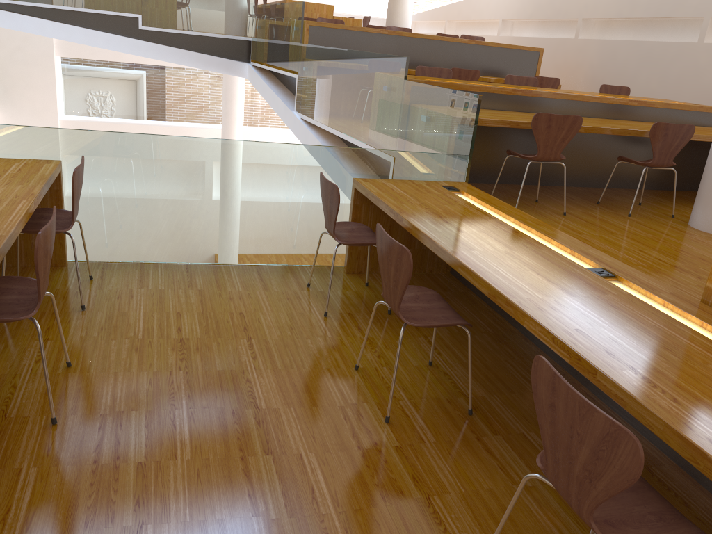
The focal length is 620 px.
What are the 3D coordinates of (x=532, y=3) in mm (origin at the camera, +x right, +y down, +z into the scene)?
(2736, -4097, 9573)

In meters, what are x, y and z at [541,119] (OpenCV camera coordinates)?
(1.23, -0.97, 4.07)

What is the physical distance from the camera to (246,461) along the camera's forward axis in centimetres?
208

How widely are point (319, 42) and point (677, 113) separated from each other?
3.91 m

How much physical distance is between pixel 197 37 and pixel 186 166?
665cm

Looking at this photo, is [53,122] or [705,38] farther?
[53,122]

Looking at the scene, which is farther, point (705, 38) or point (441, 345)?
point (705, 38)

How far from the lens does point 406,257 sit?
2201 millimetres

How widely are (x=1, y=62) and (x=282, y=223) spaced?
11335 millimetres

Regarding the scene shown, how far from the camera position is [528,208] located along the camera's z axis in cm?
448

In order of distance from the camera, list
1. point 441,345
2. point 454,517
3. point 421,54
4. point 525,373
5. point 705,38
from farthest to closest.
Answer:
1. point 421,54
2. point 705,38
3. point 441,345
4. point 525,373
5. point 454,517

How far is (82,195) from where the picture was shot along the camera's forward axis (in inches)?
138

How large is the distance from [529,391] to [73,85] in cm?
1310

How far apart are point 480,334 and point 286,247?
4.42ft

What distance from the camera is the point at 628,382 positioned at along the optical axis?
1.60 m

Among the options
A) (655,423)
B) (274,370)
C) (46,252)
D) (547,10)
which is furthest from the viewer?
(547,10)

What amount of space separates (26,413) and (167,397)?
19.3 inches

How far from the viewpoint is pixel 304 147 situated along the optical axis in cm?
368

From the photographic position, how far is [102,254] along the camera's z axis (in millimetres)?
3643

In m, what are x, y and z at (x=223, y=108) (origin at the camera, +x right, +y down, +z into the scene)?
(-2.62, -3.14, 12.19)

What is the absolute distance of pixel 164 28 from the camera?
8.96 m

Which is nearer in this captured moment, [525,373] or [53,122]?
[525,373]

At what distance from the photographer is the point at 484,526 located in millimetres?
1910
